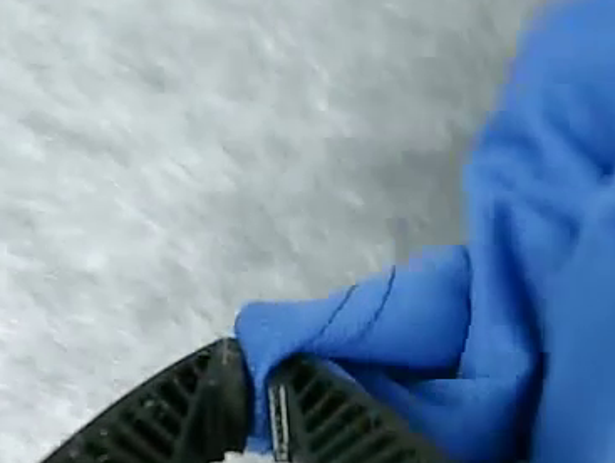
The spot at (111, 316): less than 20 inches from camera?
yes

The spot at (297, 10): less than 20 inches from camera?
yes

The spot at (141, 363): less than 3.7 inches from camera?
no

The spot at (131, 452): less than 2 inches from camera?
no

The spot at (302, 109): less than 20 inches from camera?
yes

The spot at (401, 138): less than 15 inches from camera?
yes

